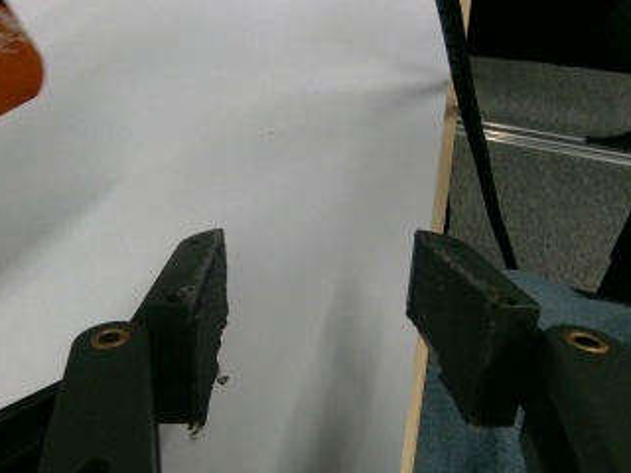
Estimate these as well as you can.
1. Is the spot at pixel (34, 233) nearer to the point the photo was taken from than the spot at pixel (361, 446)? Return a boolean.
False
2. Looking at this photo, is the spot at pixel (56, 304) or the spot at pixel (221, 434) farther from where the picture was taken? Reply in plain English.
When the spot at pixel (56, 304) and the spot at pixel (221, 434) are compared by camera distance, the farther is the spot at pixel (56, 304).
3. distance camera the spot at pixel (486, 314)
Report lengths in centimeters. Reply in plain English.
The range from the camera to the spot at pixel (486, 314) is 7.6 cm.
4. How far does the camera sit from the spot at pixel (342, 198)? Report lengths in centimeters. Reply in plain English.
The camera sees the spot at pixel (342, 198) at a depth of 20.3 cm.
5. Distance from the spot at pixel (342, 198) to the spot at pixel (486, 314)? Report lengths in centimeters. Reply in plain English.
The direct distance between the spot at pixel (486, 314) and the spot at pixel (342, 198) works out to 13.2 cm.
